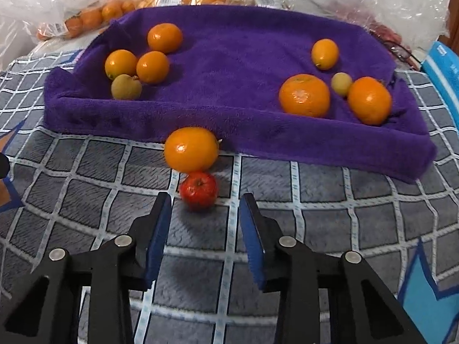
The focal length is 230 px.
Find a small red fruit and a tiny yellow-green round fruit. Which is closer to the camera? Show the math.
Small red fruit: pixel (197, 189), depth ≈ 13.1 cm
Tiny yellow-green round fruit: pixel (341, 82), depth ≈ 17.7 cm
Compare the depths: 13.1 < 17.7
Closer to the camera: small red fruit
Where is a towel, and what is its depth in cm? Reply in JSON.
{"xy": [234, 59], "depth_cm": 23.0}
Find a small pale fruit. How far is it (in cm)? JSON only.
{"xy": [127, 87], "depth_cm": 18.3}
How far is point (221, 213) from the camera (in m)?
0.136
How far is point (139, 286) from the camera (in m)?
0.065
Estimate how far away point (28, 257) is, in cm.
10.9
